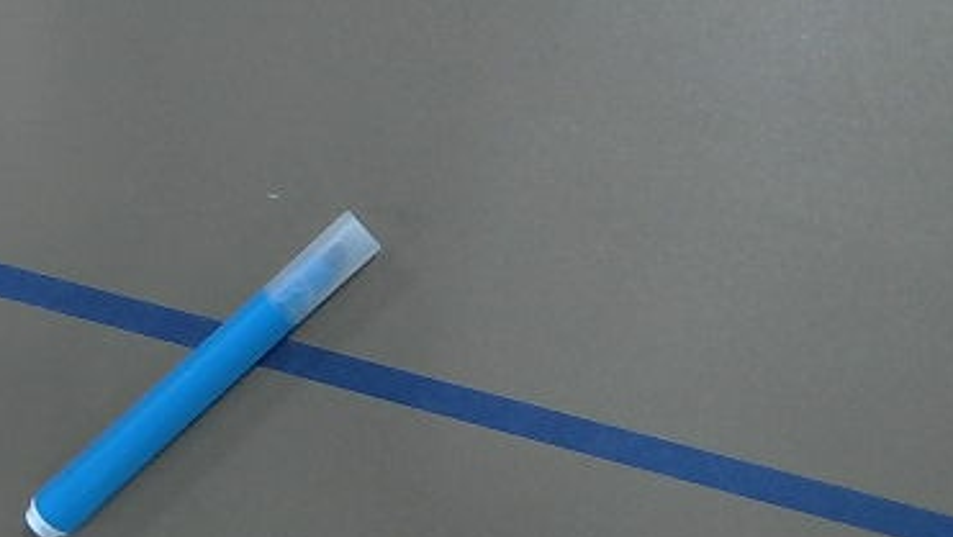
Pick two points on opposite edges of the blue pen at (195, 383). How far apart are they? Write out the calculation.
Actual size ≈ 13.2 cm
Endpoints: (34, 533), (364, 227)
Apparent size = √((364 - 34)² + (533 - 227)²) = 450 px
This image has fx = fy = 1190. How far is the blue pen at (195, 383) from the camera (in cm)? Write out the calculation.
Distance from the camera = focal length · actual size / apparent size = 1190 · 13.2 / 450 = 34.9 cm
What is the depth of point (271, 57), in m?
0.369
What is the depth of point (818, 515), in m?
0.344
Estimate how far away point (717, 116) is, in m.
0.357
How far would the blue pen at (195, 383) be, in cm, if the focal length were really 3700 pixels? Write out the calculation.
Distance from the camera = focal length · actual size / apparent size = 3700 · 13.2 / 450 = 108.5 cm
